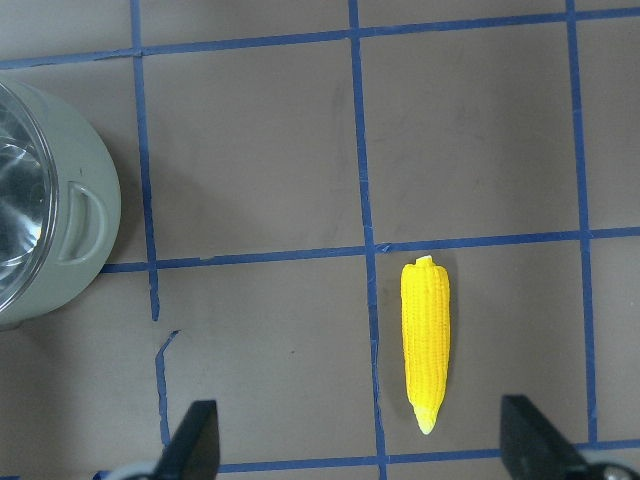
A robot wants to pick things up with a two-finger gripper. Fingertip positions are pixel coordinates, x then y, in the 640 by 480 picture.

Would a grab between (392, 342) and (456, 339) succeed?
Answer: Yes

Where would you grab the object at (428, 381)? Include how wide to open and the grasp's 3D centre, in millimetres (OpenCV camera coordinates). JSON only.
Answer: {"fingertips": [[392, 341], [456, 340]], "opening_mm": 69, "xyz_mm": [112, 108, 506]}

